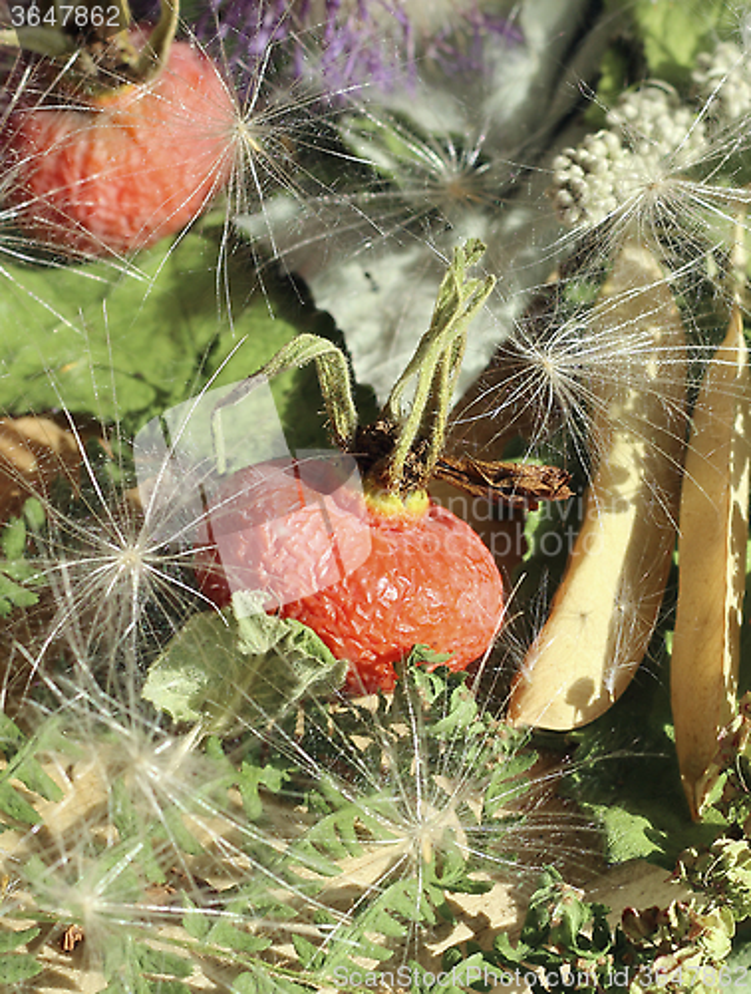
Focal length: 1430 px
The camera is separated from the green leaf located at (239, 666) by 11.0 cm.
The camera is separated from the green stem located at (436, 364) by 11.1 cm.
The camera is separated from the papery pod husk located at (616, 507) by 12.5 cm.
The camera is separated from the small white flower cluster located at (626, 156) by 13.0 cm.
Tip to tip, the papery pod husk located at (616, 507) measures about 4.2 cm.
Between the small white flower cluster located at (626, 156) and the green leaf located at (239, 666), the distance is 5.9 cm.
